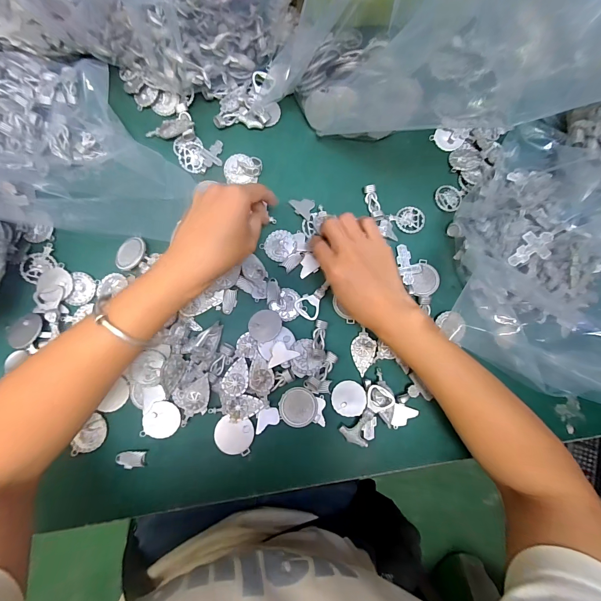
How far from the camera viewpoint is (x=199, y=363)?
33.7 centimetres

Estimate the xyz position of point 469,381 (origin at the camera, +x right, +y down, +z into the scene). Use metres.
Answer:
(0.155, 0.074, 0.287)

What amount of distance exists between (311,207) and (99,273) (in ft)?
0.836

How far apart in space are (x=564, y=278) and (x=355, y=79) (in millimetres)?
322

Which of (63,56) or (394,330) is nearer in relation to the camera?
(394,330)

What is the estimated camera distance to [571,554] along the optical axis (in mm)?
223

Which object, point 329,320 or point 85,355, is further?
point 329,320

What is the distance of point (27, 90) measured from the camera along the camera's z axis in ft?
1.071

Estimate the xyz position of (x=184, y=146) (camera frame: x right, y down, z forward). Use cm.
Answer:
(-13.9, -18.4, 37.5)

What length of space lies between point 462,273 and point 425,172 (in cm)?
13.9

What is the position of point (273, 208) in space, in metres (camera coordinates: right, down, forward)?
(-0.033, -0.109, 0.373)

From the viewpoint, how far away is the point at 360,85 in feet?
1.189

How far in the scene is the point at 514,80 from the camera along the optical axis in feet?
1.387

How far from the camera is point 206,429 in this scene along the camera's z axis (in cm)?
33.2

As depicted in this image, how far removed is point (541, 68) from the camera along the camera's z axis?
0.422 m

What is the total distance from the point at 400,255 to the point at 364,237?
0.307 ft

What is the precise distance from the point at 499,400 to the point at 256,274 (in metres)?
0.268

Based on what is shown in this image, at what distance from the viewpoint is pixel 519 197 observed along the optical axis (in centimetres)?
35.8

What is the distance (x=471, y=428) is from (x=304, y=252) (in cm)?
24.5

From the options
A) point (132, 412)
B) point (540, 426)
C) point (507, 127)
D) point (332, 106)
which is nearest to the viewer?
point (540, 426)

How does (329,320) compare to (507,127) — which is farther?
(507,127)

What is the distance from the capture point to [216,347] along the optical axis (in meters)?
0.343

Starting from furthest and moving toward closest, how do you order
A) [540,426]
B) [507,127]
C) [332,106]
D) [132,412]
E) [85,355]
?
[507,127] → [332,106] → [132,412] → [540,426] → [85,355]
